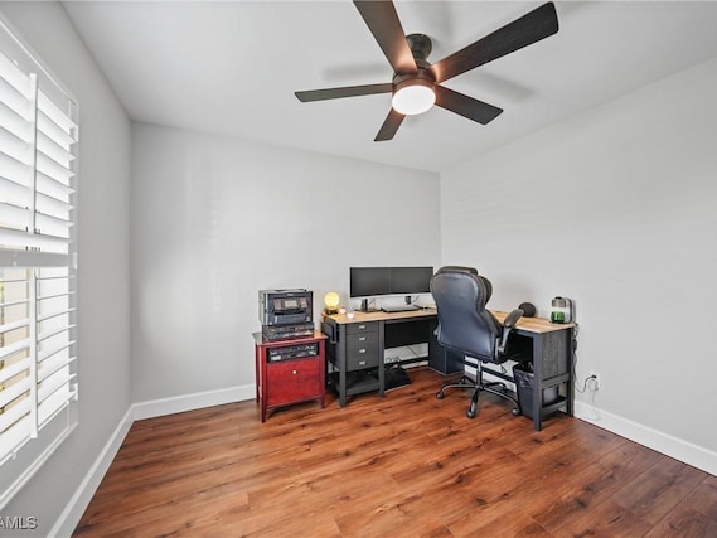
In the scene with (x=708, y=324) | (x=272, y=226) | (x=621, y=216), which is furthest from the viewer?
(x=272, y=226)

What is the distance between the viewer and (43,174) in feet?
3.64

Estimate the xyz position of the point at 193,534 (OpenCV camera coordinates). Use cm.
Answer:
(-78, 124, 134)

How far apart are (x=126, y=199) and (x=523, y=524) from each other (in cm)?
325

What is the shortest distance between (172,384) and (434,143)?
3.29m

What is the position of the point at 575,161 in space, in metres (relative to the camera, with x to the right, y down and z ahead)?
(1.81, -0.90, 2.47)

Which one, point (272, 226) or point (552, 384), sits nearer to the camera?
point (552, 384)

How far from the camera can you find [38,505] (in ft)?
3.60

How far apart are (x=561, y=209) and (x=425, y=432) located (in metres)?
2.20

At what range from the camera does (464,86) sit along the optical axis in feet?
6.60

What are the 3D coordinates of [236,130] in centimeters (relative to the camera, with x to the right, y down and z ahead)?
(-109, -123, 255)

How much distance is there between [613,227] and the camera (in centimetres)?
226

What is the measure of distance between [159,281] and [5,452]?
5.56 feet

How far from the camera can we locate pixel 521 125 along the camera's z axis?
2605 millimetres

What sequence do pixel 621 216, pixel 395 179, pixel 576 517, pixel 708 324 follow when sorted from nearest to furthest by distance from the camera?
1. pixel 576 517
2. pixel 708 324
3. pixel 621 216
4. pixel 395 179

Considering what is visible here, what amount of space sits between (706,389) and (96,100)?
4.08m

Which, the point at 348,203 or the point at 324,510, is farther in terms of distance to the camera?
the point at 348,203

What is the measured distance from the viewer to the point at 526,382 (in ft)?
7.77

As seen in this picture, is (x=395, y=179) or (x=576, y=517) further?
(x=395, y=179)

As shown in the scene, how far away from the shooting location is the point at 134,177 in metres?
2.36

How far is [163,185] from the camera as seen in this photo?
2.44m

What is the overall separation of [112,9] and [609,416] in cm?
396

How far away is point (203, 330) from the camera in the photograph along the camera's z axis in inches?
101
